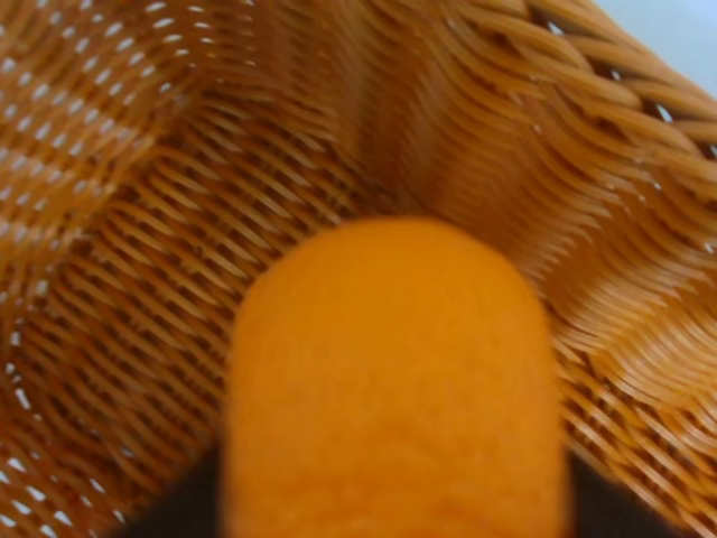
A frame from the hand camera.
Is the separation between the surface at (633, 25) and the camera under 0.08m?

no

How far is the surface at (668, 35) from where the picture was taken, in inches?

about 8.1in

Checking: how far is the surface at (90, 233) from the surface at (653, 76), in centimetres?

about 15.5cm

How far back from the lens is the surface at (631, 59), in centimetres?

about 11.6cm

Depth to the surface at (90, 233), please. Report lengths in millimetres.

about 200mm

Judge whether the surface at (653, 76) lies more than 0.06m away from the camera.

yes

